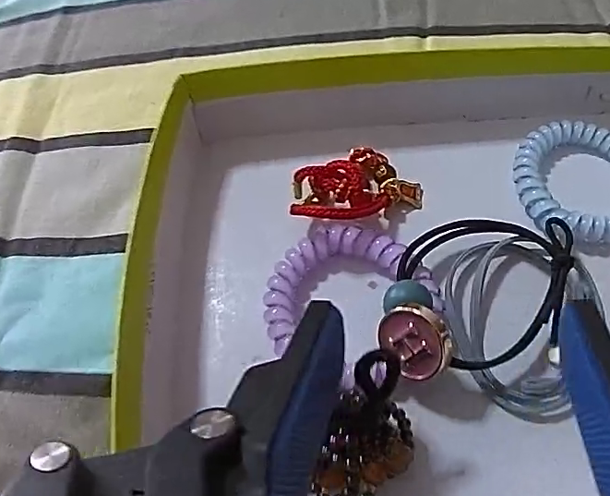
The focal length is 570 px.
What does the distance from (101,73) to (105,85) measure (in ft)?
0.034

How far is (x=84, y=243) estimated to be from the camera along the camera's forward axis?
0.646ft

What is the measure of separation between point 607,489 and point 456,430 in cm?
7.3

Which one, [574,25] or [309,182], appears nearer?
[309,182]

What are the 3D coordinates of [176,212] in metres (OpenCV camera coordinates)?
(-0.043, -0.010, 0.185)

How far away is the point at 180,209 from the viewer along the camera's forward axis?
0.617 feet

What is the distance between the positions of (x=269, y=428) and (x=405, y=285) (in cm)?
7.5

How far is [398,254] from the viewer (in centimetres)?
17.0

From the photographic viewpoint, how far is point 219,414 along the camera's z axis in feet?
0.290

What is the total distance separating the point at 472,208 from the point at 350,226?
4.3 cm

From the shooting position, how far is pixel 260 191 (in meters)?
0.200

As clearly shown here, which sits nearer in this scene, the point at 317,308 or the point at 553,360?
the point at 317,308

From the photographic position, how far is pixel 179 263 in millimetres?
182

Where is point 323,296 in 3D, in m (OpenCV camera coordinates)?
(0.005, 0.015, 0.174)

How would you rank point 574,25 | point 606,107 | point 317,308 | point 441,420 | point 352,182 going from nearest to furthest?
1. point 317,308
2. point 441,420
3. point 352,182
4. point 606,107
5. point 574,25

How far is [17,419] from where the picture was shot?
16.1 centimetres

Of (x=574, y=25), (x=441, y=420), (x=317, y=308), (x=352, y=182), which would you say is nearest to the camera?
(x=317, y=308)

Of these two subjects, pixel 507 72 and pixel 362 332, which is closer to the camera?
pixel 362 332

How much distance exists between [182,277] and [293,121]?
0.071 m

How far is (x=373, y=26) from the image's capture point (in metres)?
0.246

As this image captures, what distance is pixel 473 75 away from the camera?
192mm

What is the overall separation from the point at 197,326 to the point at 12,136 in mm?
135

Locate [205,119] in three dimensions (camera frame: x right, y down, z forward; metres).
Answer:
(-0.038, -0.046, 0.204)
